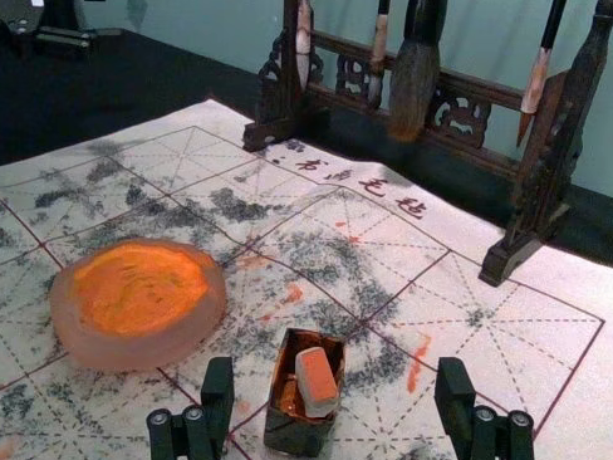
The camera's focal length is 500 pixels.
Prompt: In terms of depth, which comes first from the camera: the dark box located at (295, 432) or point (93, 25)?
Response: the dark box located at (295, 432)

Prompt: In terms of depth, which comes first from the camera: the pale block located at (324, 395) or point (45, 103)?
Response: the pale block located at (324, 395)

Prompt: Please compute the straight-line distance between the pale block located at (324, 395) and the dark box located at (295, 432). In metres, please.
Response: approx. 0.036 metres

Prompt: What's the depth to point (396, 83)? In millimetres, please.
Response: approx. 331 millimetres

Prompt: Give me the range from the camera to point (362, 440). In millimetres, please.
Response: approx. 224 millimetres

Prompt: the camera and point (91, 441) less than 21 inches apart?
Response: yes

